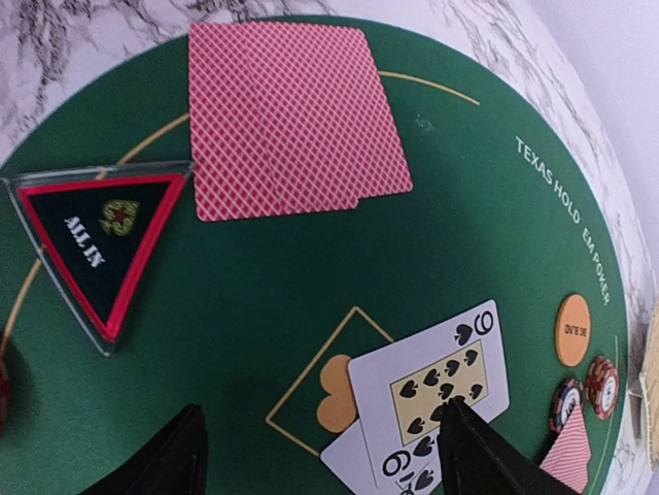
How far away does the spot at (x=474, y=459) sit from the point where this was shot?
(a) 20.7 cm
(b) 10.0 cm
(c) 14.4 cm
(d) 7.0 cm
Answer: d
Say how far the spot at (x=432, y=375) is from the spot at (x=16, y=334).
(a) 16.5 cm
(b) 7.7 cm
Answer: a
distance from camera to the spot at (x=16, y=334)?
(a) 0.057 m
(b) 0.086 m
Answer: b
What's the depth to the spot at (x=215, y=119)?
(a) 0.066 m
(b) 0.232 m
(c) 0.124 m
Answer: c
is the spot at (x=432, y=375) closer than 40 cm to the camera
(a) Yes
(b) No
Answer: a
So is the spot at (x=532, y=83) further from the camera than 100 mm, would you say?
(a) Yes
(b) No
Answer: a
